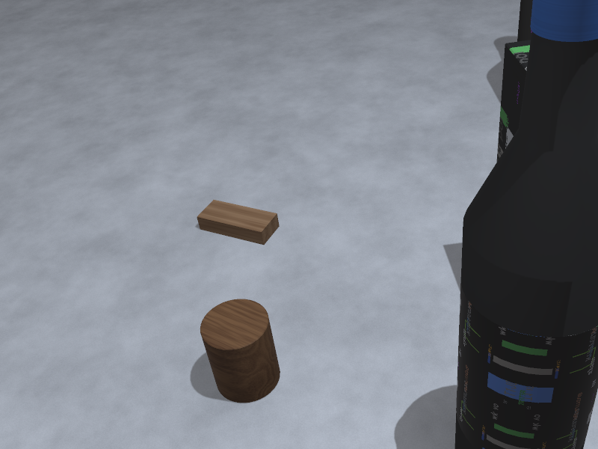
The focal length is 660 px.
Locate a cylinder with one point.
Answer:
(241, 350)

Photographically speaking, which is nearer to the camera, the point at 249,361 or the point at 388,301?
the point at 249,361

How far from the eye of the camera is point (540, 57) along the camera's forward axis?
10.03 inches

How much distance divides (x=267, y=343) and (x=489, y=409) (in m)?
0.166

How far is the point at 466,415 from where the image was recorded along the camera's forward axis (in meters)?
0.382

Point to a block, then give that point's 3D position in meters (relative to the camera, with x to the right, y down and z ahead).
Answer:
[238,221], at (-0.058, -0.003, 0.634)

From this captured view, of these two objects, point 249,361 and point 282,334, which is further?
point 282,334

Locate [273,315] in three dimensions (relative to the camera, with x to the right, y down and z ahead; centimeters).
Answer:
(-2.2, 7.6, 55.1)

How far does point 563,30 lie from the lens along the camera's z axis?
0.242 metres

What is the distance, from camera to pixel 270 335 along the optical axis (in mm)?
468

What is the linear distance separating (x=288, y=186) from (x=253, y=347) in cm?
27.8

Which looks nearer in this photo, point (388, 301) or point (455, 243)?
point (388, 301)

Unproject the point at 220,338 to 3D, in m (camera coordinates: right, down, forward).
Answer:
(-0.055, 0.079, 0.456)

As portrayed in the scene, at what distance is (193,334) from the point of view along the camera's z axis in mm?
545

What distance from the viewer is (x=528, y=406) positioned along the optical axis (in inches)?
13.33

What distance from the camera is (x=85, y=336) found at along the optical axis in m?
0.558

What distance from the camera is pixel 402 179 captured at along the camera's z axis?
0.685m

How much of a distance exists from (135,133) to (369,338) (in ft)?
1.522

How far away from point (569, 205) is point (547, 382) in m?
0.100
